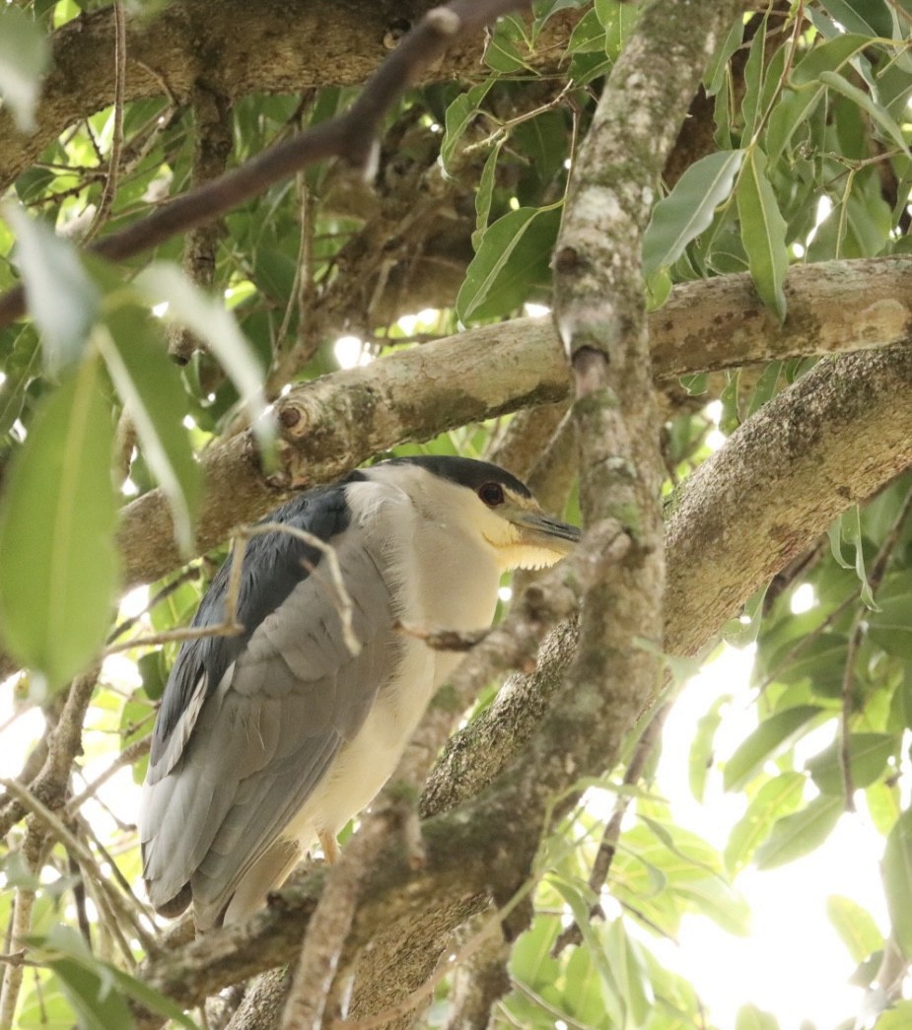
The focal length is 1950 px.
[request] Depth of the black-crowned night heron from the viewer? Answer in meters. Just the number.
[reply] 1.45
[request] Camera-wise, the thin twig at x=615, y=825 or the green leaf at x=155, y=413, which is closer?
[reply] green leaf
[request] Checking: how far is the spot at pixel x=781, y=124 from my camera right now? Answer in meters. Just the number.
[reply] 1.19
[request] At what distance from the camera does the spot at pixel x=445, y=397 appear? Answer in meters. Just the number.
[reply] 1.26
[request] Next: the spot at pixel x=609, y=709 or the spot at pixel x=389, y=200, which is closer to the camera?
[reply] spot at pixel x=609, y=709
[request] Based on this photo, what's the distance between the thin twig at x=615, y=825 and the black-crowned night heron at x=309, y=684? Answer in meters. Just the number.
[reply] 0.25
